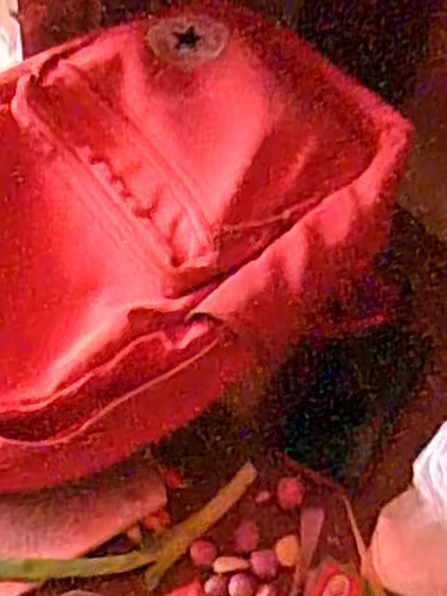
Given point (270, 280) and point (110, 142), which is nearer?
point (270, 280)

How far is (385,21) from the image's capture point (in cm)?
94.2

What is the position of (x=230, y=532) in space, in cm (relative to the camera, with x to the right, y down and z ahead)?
(0.5, 18.2, 67.2)

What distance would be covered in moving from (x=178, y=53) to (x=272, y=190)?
170 millimetres

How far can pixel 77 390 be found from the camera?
0.603 meters

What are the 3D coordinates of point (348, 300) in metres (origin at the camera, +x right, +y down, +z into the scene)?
(0.094, 0.002, 0.677)

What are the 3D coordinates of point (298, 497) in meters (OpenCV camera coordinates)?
(0.059, 0.159, 0.696)

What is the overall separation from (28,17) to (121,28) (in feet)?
0.363

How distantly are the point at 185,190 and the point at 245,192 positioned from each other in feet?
0.170

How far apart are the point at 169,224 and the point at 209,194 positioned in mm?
39

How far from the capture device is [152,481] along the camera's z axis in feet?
2.274

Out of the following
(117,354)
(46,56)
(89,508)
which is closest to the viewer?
(117,354)

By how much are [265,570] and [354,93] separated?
0.384 m

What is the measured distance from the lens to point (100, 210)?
0.685m

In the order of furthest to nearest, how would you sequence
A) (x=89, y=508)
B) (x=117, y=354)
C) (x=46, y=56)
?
(x=46, y=56) → (x=89, y=508) → (x=117, y=354)

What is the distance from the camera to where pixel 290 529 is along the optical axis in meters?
0.679

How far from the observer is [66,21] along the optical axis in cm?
81.1

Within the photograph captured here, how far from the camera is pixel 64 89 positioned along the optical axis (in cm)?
71.9

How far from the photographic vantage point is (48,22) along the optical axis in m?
0.811

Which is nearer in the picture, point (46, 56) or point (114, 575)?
point (114, 575)

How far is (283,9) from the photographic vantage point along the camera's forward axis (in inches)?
36.69

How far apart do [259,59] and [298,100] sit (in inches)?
2.42

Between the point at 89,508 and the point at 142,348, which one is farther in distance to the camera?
the point at 89,508
